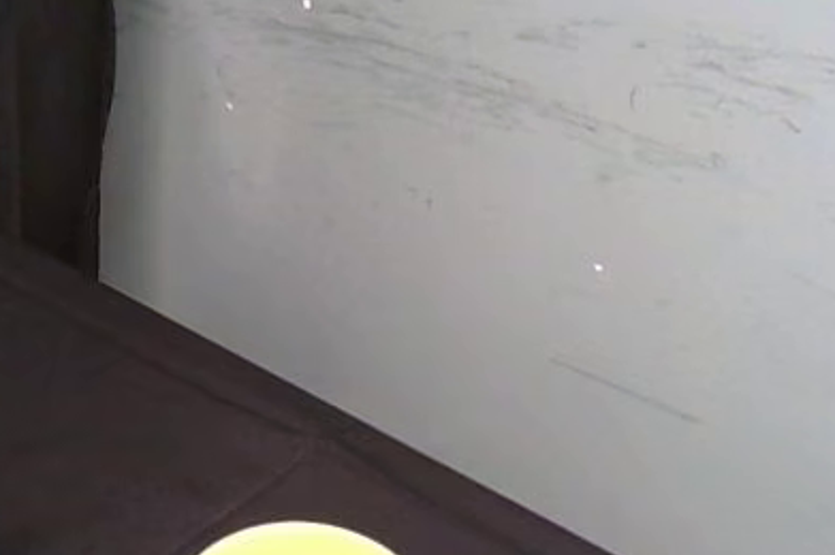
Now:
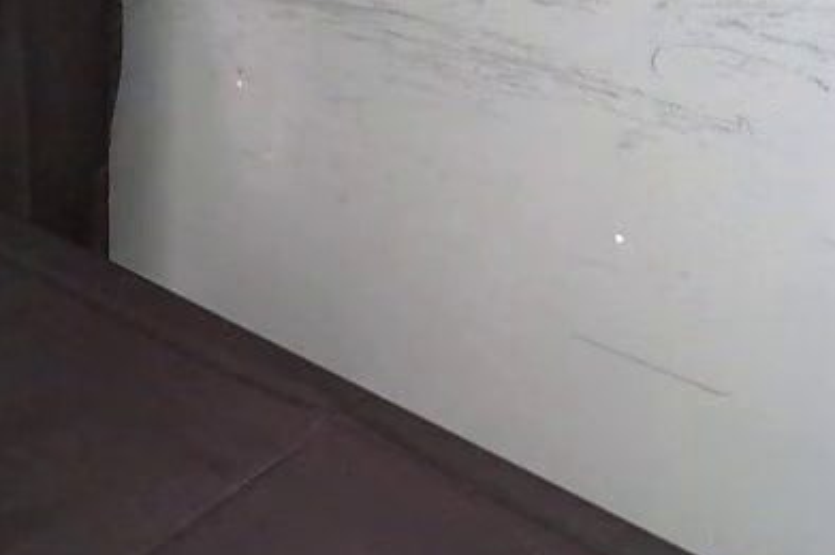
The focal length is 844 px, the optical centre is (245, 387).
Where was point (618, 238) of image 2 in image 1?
[596, 267]
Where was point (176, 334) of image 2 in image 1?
[166, 357]
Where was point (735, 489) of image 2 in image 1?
[709, 514]
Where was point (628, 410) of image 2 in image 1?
[606, 435]
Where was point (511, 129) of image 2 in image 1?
[495, 159]
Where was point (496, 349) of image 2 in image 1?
[479, 372]
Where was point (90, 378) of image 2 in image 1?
[82, 402]
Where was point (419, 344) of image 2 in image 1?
[403, 366]
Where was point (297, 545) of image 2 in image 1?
out of view
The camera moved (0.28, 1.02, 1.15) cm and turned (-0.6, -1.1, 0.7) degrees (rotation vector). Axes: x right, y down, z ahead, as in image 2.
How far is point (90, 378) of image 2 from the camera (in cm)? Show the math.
Same point in image 1: (82, 402)
Lens distortion: small
Without the rotation = (82, 402) rotated by (0.6, 1.1, -0.7) degrees = (99, 395)
Disparity in y = 395 - 378 = 17 px
Pixels from centre = 395 - 387 = 8 px
Depth = (focal length × move down - pixels from centre × move ahead) / disparity = (844 × 1.02 - 8 × 1.15) / 17 = (860.88 - 9.2) / 17 = 851.68 / 17 = 50.1 cm
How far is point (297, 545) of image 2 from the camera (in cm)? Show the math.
Same point in image 1: out of view, so can't triangulate
Depth ≈ 39.4 cm
